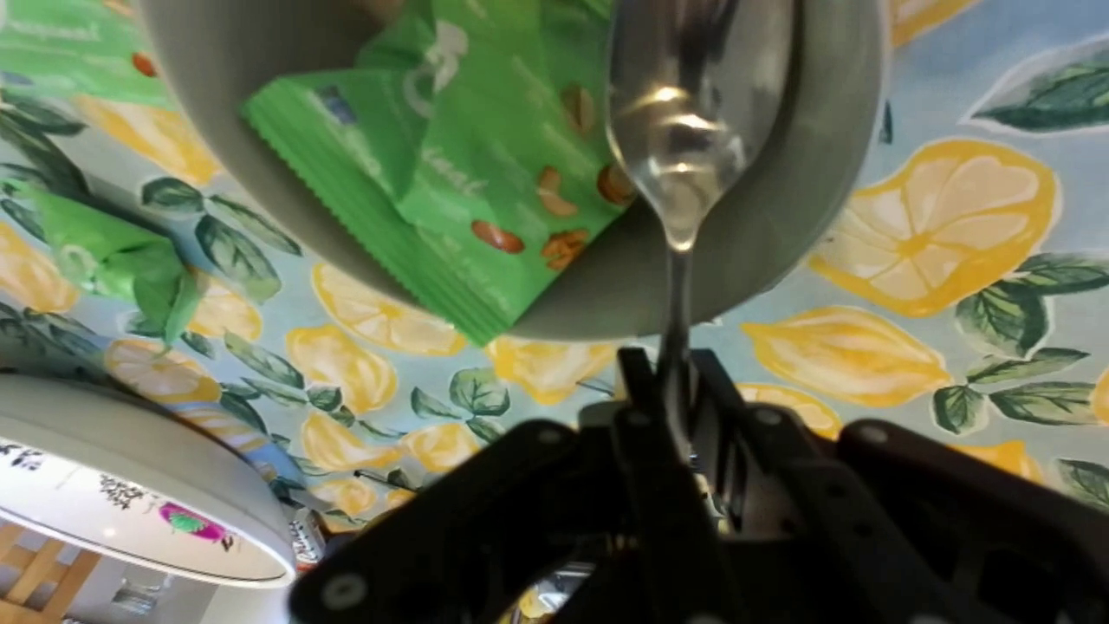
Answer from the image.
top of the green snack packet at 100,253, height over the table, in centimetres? about 4.0 cm
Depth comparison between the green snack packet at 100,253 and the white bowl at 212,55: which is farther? the green snack packet
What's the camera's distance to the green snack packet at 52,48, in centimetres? about 19.7 cm
